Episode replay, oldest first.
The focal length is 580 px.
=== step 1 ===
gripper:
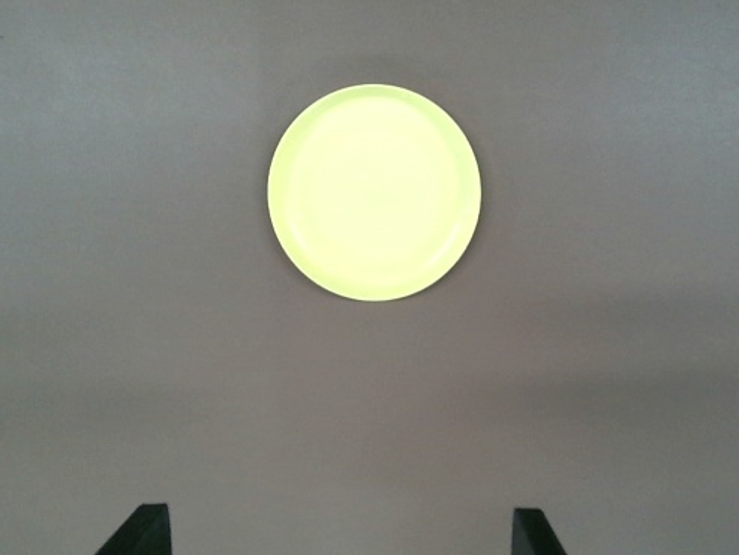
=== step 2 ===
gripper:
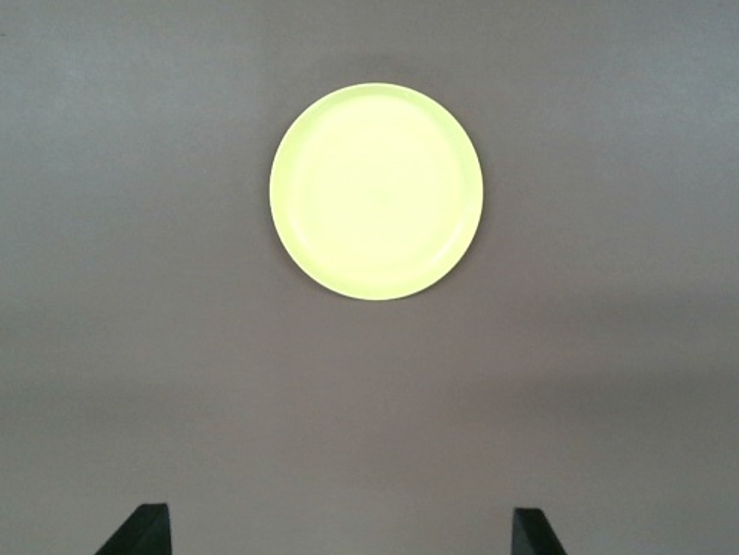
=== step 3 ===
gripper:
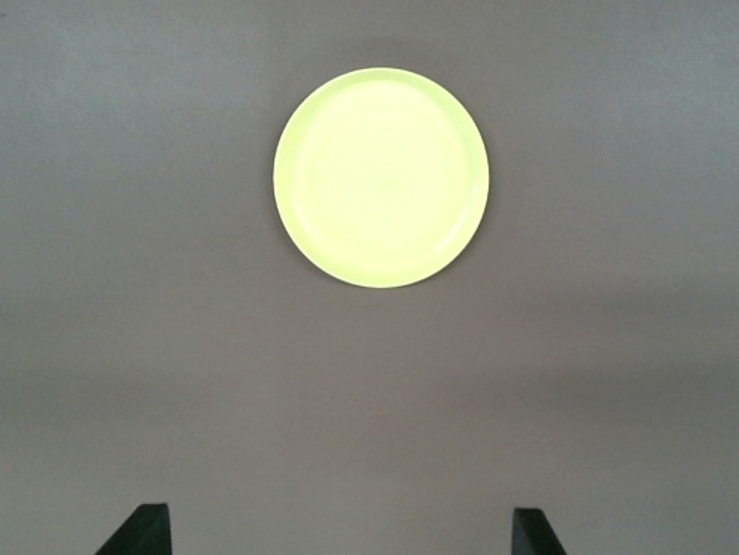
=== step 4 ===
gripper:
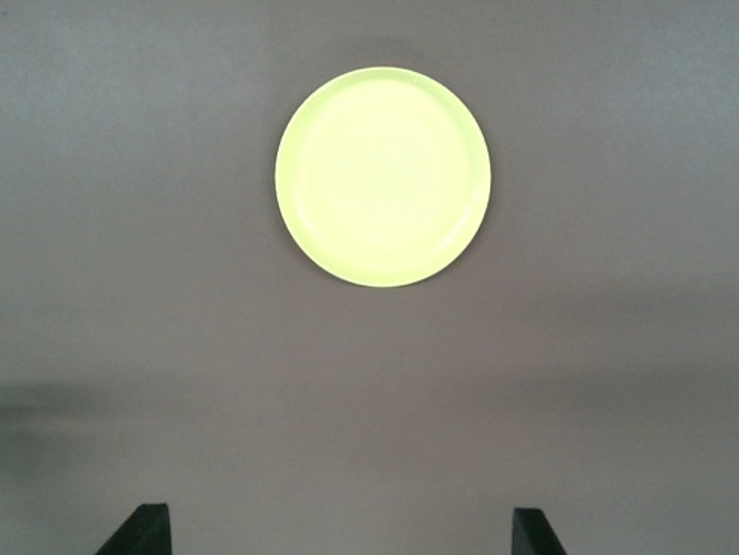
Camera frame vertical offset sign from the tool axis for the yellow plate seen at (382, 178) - up
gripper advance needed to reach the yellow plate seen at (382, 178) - 36.6 centimetres
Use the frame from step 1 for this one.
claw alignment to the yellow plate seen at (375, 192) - right: 0.5 centimetres, then up: 12.3 centimetres
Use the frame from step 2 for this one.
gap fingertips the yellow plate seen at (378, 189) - 39.1 centimetres
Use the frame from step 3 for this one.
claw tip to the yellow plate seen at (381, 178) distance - 39.0 centimetres
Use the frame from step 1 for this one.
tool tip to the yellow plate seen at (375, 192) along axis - 37.0 centimetres
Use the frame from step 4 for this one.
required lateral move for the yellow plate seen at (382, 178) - right
